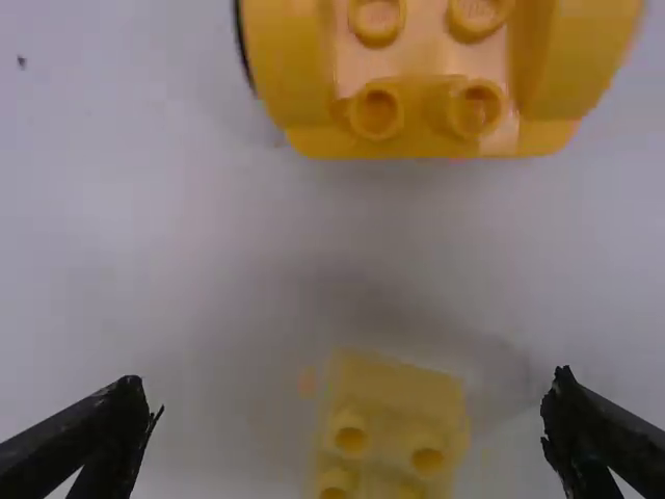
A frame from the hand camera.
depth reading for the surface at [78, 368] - 4.6 in.
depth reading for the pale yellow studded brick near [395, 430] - 3.5 in.
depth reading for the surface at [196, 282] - 4.2 in.
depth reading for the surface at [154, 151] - 3.9 in.
